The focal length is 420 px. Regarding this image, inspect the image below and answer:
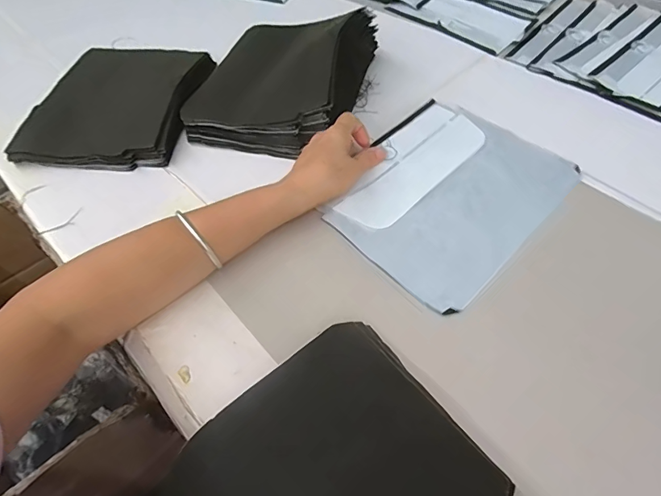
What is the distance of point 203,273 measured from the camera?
0.379 meters

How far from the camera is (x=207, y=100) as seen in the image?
550mm

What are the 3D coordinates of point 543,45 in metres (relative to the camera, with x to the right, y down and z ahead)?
(0.321, -0.305, 0.634)

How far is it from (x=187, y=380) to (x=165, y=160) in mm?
291

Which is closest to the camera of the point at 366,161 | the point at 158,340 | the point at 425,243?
the point at 158,340

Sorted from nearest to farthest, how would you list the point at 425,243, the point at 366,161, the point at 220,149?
the point at 425,243
the point at 366,161
the point at 220,149

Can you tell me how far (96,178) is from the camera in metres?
0.495

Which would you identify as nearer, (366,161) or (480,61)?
(366,161)

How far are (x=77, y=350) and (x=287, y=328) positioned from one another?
6.23 inches

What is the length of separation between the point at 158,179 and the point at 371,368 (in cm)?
35.8

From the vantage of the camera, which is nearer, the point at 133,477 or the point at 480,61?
the point at 133,477

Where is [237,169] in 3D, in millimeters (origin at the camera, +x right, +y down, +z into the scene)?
(-115, -97, 523)

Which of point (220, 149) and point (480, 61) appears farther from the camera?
point (480, 61)

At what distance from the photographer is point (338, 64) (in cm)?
50.4

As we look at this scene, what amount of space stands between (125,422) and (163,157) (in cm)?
29.6

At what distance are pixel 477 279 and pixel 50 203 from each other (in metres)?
0.472

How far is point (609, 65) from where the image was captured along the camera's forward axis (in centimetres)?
58.7

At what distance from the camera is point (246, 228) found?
1.260 ft

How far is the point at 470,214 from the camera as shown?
42.8cm

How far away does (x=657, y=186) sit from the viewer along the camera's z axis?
1.481 feet

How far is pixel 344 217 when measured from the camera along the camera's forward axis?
1.362 feet

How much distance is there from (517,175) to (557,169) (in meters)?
0.045

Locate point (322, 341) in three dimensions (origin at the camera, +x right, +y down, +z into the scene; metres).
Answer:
(-0.006, 0.075, 0.341)
